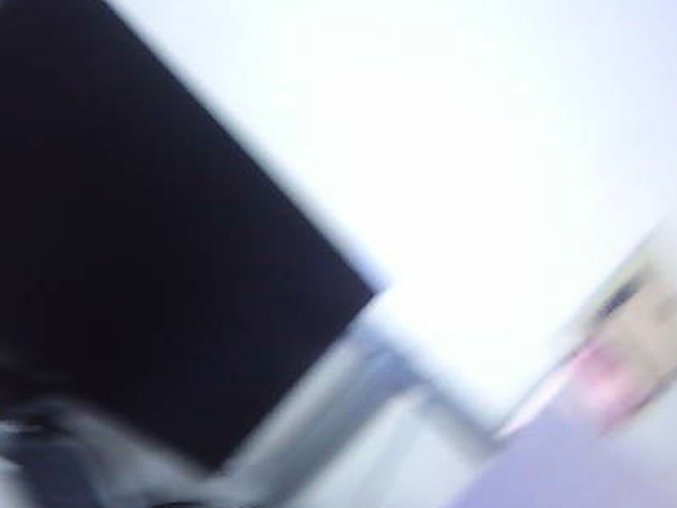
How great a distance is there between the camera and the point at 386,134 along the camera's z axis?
3.319ft

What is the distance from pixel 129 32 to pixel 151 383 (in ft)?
1.235

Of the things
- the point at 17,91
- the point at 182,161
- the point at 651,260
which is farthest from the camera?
the point at 651,260

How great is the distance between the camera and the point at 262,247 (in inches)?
32.62

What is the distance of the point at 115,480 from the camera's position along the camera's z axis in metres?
0.964

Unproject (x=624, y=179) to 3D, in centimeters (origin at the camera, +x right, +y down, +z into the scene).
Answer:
(47.4, -12.3, 127.1)

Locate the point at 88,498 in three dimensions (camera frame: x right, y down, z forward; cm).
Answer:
(-26.0, 25.6, 77.2)

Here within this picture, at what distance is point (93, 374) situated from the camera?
0.792m

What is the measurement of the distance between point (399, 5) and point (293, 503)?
2.368 feet

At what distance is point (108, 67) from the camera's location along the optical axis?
0.683 metres

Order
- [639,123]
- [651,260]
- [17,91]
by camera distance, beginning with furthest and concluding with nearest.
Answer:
[651,260] → [639,123] → [17,91]

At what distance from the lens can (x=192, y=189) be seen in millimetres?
765

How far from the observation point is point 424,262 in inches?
44.80

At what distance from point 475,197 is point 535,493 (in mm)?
486

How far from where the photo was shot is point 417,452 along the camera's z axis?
105.8cm

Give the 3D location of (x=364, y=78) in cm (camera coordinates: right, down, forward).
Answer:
(3.3, -22.3, 96.2)

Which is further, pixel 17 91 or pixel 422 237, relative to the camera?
pixel 422 237

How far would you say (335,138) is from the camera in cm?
97.6

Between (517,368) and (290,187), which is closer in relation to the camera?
(290,187)

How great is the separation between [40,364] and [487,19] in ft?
2.317

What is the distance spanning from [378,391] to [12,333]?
1.874 ft

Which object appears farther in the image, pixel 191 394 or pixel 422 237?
pixel 422 237

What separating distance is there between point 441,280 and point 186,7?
568 millimetres
